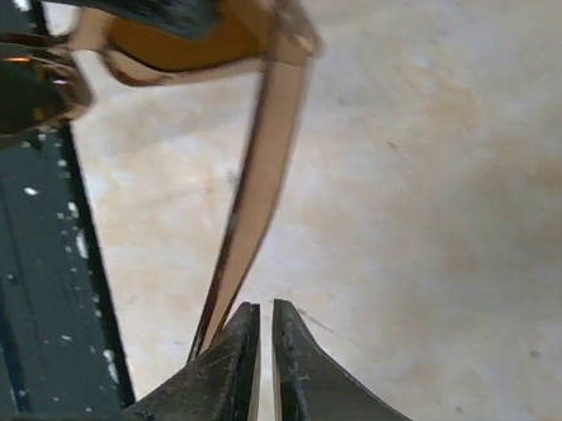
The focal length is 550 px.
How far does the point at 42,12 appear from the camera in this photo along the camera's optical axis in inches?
10.82

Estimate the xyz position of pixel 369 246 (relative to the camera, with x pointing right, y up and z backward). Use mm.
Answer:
(39, -16, -241)

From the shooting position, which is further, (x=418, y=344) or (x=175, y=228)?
(x=175, y=228)

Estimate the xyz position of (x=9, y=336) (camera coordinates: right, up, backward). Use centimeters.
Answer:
(-14.7, -6.8, -29.2)

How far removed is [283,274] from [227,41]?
0.123m

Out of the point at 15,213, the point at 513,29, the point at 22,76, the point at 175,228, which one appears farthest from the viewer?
the point at 15,213

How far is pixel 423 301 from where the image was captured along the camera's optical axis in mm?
236

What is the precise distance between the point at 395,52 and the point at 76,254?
182 mm

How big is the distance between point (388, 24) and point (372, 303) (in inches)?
4.70

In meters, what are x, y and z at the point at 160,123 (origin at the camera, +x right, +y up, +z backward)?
(-0.057, 0.041, -0.263)

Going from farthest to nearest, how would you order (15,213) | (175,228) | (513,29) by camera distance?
(15,213), (175,228), (513,29)

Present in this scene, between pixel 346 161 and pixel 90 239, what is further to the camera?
pixel 90 239

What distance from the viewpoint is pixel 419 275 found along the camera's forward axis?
0.774 feet

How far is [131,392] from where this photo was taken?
0.913 ft

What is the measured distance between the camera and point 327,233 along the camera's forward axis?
9.65 inches

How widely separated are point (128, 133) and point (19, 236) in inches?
3.27

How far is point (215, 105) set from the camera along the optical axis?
0.836 feet

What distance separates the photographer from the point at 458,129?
0.228 meters

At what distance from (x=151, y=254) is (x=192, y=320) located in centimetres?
3.8

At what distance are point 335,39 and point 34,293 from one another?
0.198 m

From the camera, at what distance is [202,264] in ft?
0.861

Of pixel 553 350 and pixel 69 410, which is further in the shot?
pixel 69 410

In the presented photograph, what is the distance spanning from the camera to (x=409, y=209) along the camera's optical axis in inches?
9.26
